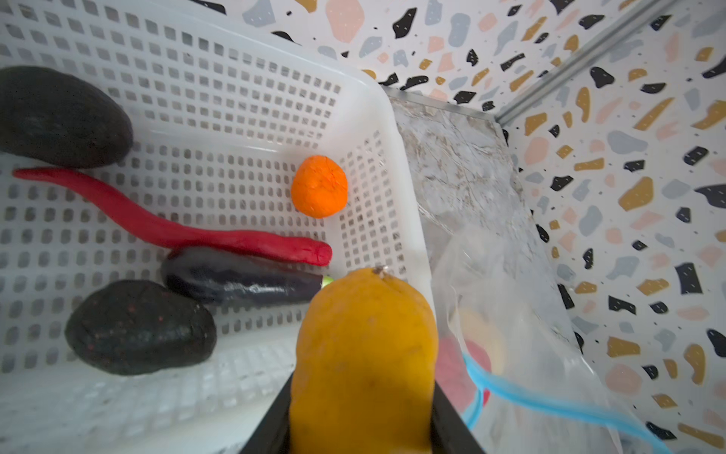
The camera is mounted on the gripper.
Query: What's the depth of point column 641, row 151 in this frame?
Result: 48.4 cm.
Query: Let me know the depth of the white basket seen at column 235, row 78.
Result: 22.2 cm.
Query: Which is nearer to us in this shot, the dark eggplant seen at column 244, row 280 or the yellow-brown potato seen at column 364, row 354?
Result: The yellow-brown potato.
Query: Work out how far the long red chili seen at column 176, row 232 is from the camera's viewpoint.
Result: 21.2 cm.
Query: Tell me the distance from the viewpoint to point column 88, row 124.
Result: 17.7 cm.
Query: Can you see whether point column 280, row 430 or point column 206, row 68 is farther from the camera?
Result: Point column 206, row 68.
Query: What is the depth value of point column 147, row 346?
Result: 16.3 cm.
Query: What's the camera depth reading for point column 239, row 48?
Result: 20.4 cm.
